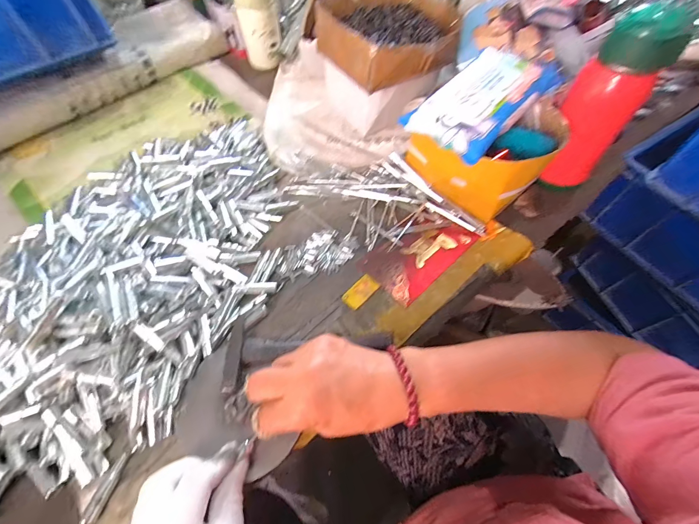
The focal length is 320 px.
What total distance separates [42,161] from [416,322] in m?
0.62

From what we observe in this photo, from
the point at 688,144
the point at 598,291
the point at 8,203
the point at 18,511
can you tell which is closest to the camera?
the point at 18,511

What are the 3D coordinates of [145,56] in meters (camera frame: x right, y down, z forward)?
(-0.357, -0.359, 0.553)

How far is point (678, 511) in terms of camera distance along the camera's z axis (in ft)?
0.67

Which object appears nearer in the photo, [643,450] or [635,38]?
[643,450]

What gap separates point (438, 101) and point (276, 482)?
84.8cm

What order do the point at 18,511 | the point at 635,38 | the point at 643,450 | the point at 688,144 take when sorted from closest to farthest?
1. the point at 643,450
2. the point at 18,511
3. the point at 635,38
4. the point at 688,144

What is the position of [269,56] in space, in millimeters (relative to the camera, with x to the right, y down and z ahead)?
(-150, -388, 597)

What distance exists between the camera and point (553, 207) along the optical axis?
0.45 m

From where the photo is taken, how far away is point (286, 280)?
395 mm

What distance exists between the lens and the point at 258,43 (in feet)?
1.89

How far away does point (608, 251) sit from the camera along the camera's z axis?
1.988 feet

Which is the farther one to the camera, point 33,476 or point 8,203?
point 8,203

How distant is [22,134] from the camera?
0.51 meters

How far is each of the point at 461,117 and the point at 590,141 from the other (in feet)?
0.59

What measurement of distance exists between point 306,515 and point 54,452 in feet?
1.79

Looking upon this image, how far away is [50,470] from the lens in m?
0.29

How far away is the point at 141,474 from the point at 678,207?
0.72 m

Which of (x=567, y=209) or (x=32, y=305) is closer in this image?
(x=32, y=305)

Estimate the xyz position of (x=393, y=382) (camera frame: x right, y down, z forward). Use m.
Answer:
(0.036, 0.100, 0.262)

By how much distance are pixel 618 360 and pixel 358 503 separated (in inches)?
28.26

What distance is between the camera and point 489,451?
1.355ft

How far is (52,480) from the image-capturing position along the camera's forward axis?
0.937ft
